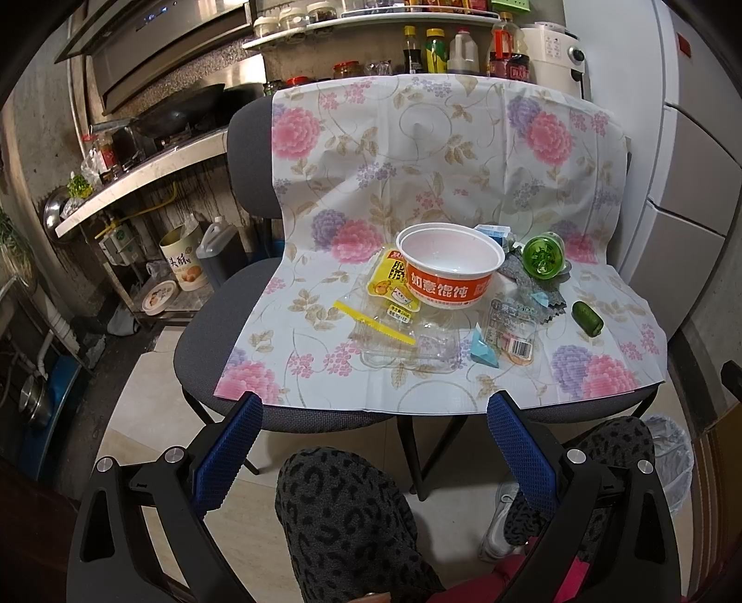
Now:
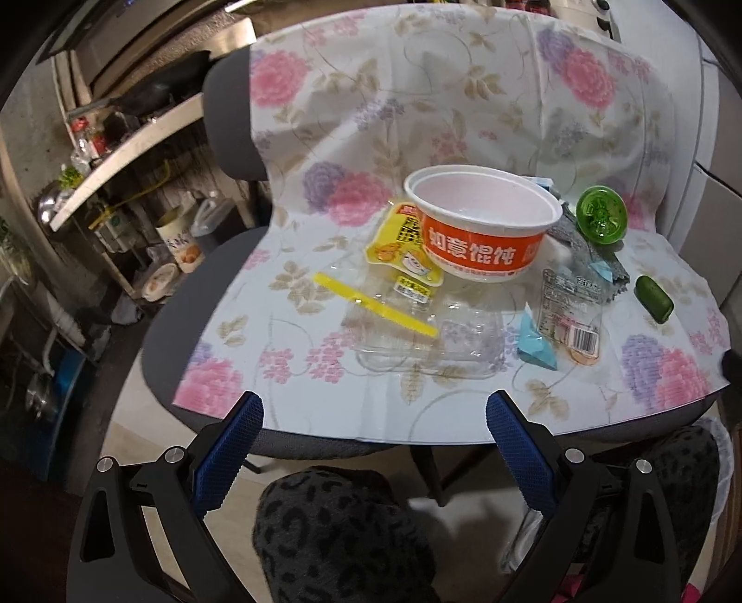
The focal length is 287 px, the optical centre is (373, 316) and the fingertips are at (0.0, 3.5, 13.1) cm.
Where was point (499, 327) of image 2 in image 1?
[457, 339]
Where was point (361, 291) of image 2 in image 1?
[365, 314]
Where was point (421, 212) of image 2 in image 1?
[405, 259]
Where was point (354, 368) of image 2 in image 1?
[359, 366]
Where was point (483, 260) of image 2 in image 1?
[446, 295]
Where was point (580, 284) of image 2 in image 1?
[520, 309]
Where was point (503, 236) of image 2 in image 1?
[460, 279]
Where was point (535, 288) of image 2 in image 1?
[485, 313]
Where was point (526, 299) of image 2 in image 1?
[477, 321]
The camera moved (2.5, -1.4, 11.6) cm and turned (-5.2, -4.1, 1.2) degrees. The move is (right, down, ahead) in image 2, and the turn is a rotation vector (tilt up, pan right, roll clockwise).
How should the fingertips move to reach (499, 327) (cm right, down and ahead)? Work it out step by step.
Match in image 1: (457, 339)
Lens distortion: too large to triangulate
Estimated depth ≈ 23.8 cm
Right of the camera ≈ 11.2 cm
Down from the camera ≈ 1.0 cm
Offset = (right, down, depth) - fingertips = (11.2, 1.0, 23.8) - (0.0, 3.5, 13.1) = (11.2, -2.5, 10.7) cm
Is that point where the fingertips would close? no
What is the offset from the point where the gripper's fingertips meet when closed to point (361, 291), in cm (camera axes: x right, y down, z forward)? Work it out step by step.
Match in image 1: (365, 314)
Lens distortion: small
Corrected for the turn = (365, 314) rotated by (5.2, 4.1, -1.2) degrees = (385, 288)
Disparity in x = 385 - 361 = 24 px
Pixels from centre = 385 - 373 = 12 px
Depth = (focal length × move right - pixels from centre × move ahead) / disparity = (287 × 2.5 - 12 × 11.6) / 24 = (717.5 - 139.2) / 24 = 578.3 / 24 = 24.1 cm
Right of the camera = (x - centre x) × depth / focal length = (361 - 373) × 24.1 / 287 = -1.0 cm
Down from the camera = (y - centre y) × depth / focal length = (291 - 316) × 24.1 / 287 = -2.1 cm
Offset = (right, down, depth) - fingertips = (-1.0, -2.1, 24.1) - (0.0, 3.5, 13.1) = (-1.0, -5.6, 11.0) cm
Is that point where the fingertips would close? no
